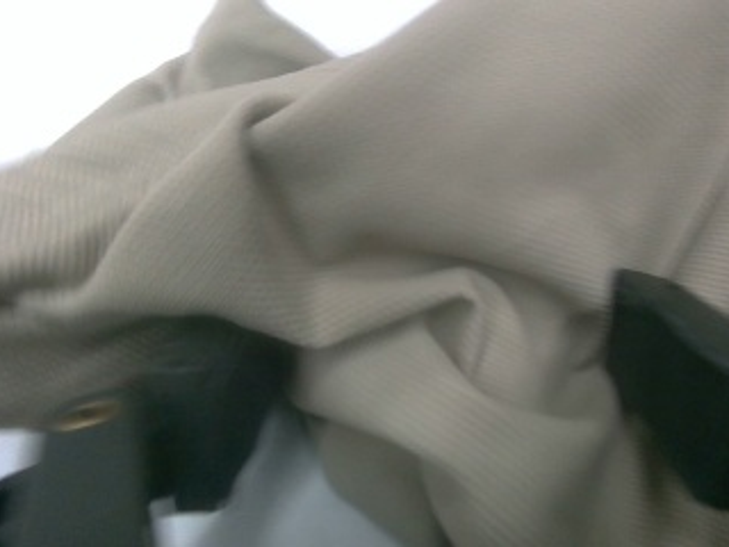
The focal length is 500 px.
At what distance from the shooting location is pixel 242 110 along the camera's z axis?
9.4 centimetres

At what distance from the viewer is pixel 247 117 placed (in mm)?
94

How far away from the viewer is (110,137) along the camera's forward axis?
0.341 feet

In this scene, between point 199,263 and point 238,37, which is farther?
point 238,37

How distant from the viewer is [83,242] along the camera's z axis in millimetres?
94

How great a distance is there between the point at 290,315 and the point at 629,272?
6.5 cm

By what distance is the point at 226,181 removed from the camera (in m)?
0.086

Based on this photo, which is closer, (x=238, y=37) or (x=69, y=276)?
(x=69, y=276)

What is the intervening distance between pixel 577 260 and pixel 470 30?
49 millimetres

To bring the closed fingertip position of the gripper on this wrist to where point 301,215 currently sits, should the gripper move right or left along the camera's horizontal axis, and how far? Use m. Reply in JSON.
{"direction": "left", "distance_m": 0.029}

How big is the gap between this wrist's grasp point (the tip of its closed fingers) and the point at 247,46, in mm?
79

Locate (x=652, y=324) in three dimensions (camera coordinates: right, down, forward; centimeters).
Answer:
(4.8, 0.9, 7.9)

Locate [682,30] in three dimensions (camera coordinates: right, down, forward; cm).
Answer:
(6.6, -5.1, 9.8)

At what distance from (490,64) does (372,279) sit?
0.048 metres

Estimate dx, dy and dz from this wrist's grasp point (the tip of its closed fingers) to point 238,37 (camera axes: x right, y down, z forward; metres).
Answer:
(-0.048, -0.066, 0.011)

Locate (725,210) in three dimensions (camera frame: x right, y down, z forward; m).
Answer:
(0.075, -0.013, 0.098)

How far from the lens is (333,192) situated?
9.3cm

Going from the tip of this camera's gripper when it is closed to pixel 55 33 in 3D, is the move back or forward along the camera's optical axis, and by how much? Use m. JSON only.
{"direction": "forward", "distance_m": 0.048}

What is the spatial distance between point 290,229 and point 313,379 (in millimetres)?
28

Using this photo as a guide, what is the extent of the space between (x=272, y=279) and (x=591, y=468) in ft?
0.209

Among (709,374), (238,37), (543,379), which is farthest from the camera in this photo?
(238,37)

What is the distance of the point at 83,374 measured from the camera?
0.093 m

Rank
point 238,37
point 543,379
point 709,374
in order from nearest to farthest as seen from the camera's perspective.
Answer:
1. point 709,374
2. point 543,379
3. point 238,37

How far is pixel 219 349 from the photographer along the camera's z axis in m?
0.081

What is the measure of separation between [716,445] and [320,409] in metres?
0.062

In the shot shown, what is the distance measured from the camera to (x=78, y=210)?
0.096 meters
